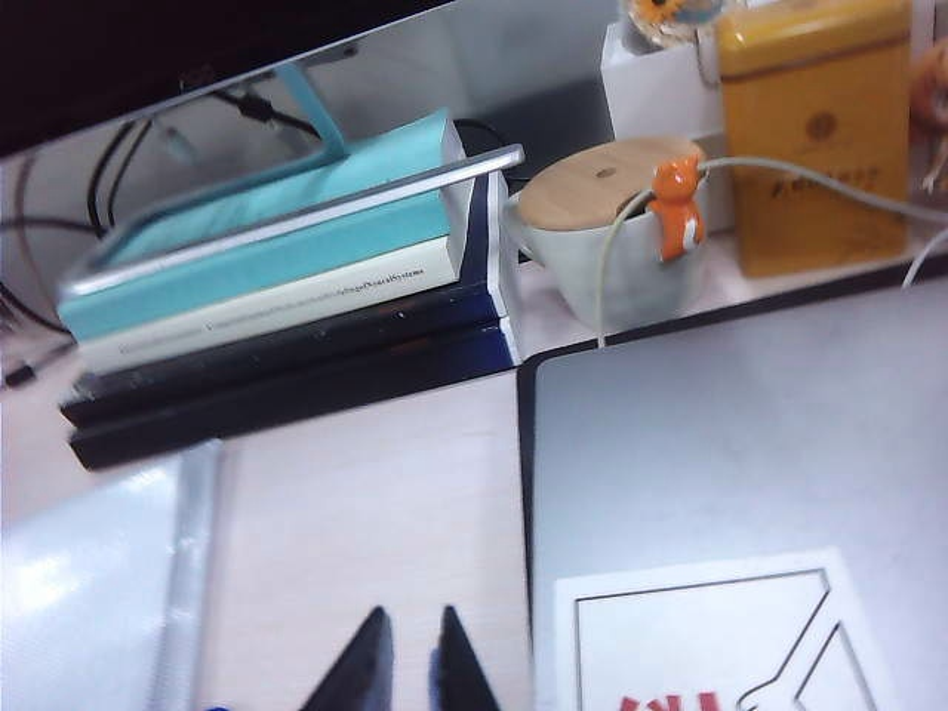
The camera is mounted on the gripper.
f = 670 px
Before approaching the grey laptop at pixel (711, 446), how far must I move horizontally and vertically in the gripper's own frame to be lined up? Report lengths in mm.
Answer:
right: 97; down: 91
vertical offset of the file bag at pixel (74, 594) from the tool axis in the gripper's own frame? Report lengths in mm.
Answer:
down: 200
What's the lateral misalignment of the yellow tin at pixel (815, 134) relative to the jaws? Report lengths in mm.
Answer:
right: 167
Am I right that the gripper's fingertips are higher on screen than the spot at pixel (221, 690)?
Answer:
Yes.
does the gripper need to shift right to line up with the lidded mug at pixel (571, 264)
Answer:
Yes.
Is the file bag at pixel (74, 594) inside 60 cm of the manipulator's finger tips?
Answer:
Yes.
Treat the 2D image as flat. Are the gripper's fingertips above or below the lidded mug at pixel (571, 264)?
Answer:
Below.
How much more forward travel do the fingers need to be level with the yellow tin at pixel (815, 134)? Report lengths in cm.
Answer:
28.3
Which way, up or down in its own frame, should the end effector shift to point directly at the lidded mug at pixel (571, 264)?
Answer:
down
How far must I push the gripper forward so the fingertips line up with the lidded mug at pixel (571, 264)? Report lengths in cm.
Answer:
27.1
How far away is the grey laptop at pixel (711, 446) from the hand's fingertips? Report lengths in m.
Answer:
0.201
